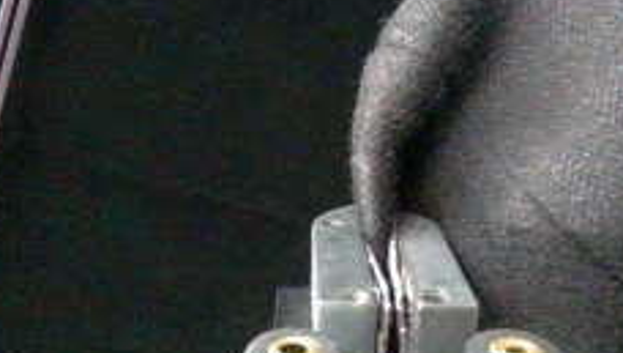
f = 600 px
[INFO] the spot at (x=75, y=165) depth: 103.9 cm
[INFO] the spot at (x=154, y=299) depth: 116.0 cm
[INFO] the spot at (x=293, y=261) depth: 125.5 cm
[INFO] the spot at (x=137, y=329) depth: 116.3 cm
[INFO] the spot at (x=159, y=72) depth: 105.5 cm
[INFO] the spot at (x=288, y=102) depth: 115.9 cm
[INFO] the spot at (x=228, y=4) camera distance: 107.0 cm
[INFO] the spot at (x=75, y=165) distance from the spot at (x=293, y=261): 47.4 cm
